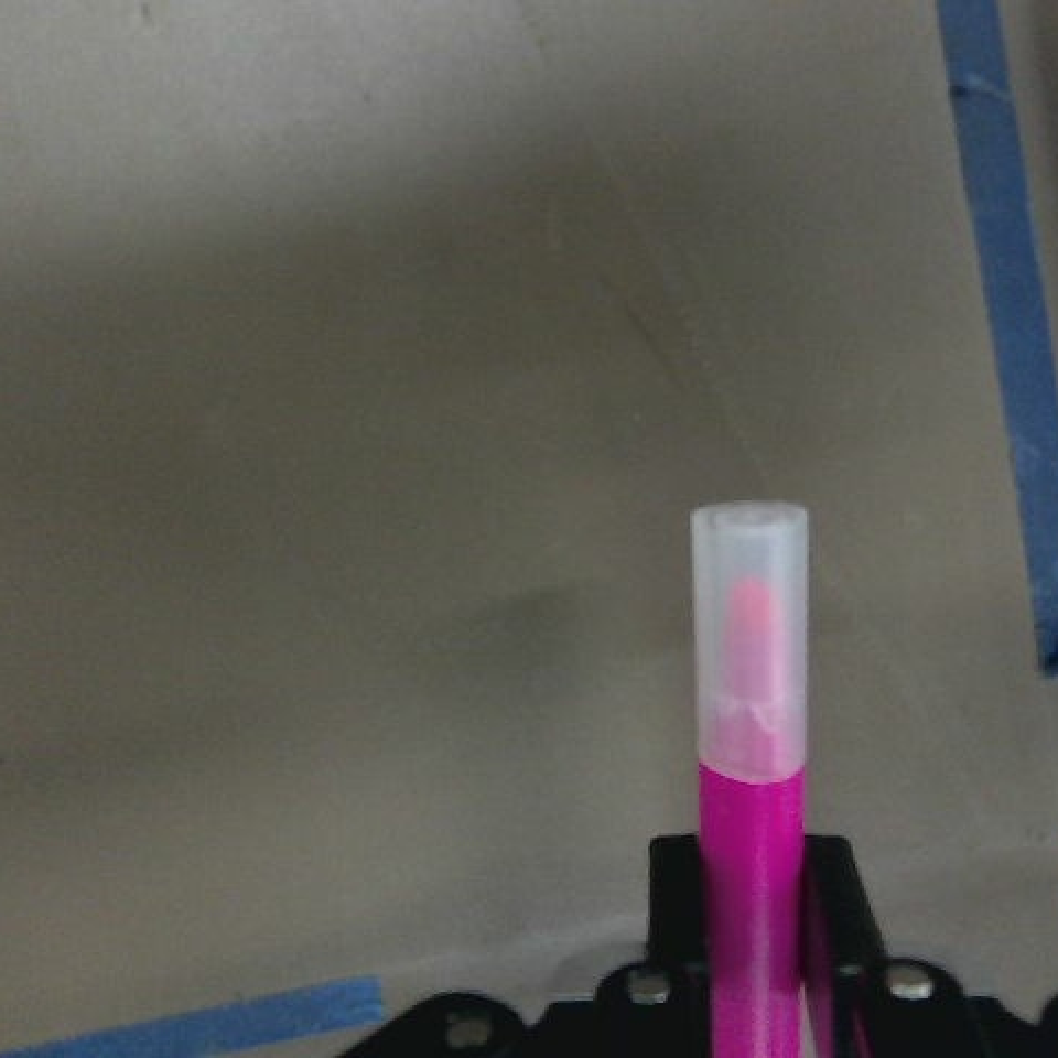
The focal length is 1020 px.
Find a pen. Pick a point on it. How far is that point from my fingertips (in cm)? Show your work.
Where the fingertips would meet: pixel (748, 899), depth ≈ 16.0 cm
Pen: pixel (748, 545), depth ≈ 13.7 cm
Ahead = object depth − fingertip depth = 13.7 − 16.0 = -2.3 cm
Right of the fingertips ≈ -0.2 cm
Down from the fingertips ≈ -5.6 cm
Straight-line distance = √(ahead² + right² + down²) = √((-2.3)² + (-0.2)² + (-5.6)²) = 6.1 cm
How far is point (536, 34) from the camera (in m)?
0.162
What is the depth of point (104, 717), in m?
0.182
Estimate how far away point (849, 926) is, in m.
0.127
